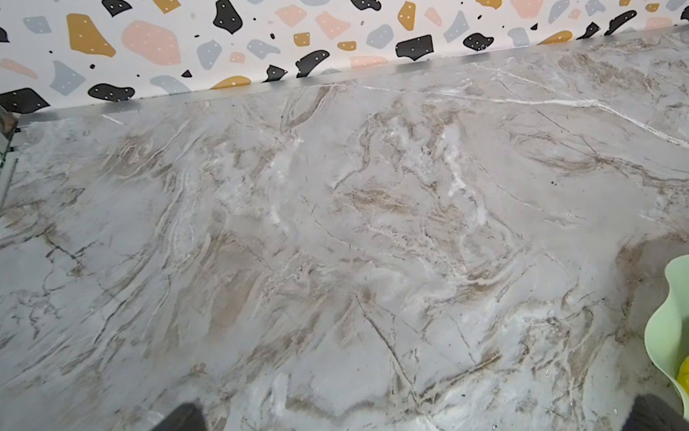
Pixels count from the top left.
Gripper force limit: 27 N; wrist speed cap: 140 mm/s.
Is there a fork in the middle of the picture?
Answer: No, there isn't.
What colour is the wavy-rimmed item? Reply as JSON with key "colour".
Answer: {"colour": "light green"}
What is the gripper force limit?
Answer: 27 N
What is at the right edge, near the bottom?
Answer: A wavy-edged container, partly in view
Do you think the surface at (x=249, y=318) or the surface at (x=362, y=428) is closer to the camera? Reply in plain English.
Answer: The surface at (x=362, y=428).
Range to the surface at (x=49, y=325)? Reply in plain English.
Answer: It's about 424 millimeters away.
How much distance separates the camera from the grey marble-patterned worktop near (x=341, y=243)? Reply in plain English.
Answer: The depth is 441 millimeters.
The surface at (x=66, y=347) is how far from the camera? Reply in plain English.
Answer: It's 411 millimeters away.
